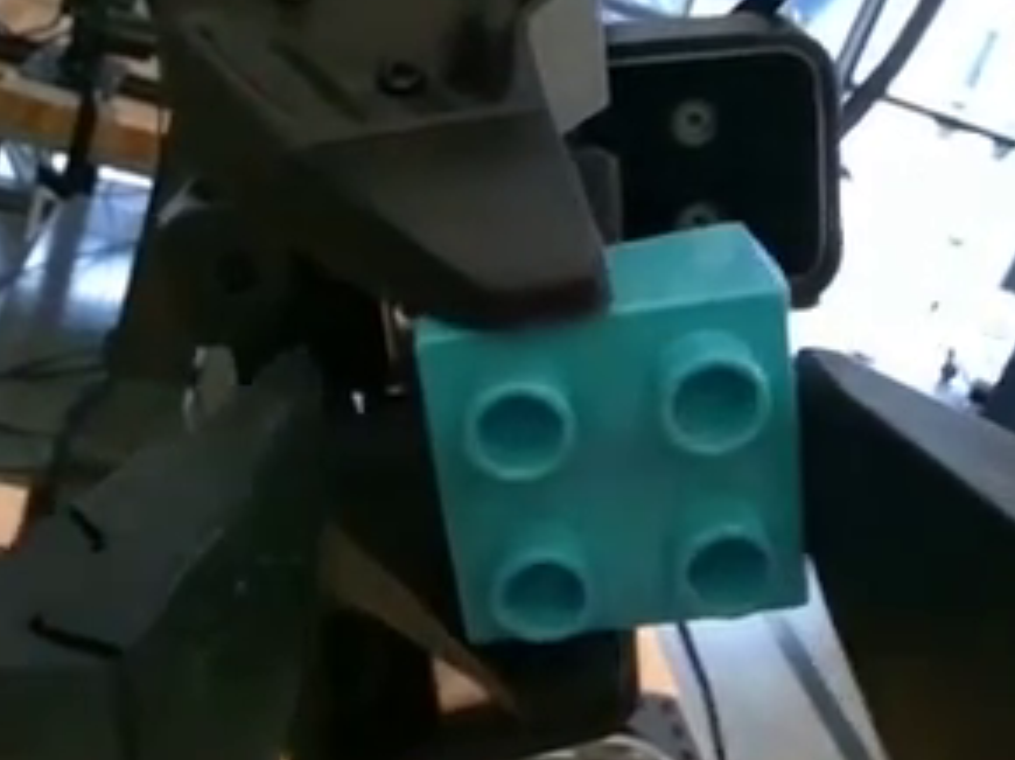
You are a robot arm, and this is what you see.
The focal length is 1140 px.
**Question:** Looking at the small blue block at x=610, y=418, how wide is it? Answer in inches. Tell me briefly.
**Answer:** The physical width of the small blue block at x=610, y=418 comes out to 1.2 in.

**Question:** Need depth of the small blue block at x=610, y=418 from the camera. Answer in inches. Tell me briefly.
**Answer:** The camera is separated from the small blue block at x=610, y=418 by 3.7 in.

